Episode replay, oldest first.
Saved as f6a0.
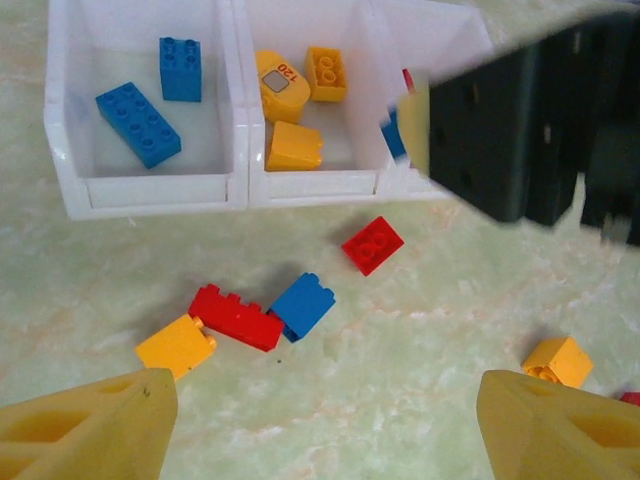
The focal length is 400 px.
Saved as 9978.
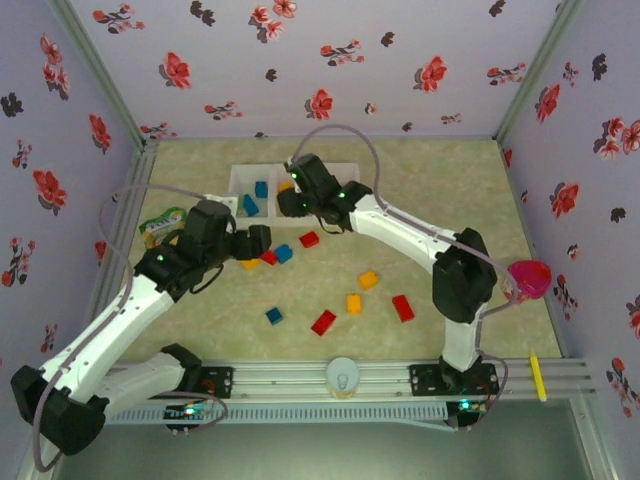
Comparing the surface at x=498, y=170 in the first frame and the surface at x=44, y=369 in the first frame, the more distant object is the surface at x=44, y=369 in the first frame.
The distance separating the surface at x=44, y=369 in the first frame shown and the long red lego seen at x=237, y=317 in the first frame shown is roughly 12.8 centimetres.
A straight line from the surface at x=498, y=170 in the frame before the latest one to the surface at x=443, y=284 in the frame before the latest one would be 25.0 centimetres long.
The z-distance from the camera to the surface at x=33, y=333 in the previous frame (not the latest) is 26.3 centimetres.
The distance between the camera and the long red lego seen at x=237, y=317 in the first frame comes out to 27.3 centimetres.
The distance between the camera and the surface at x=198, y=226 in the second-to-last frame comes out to 31.9 centimetres.
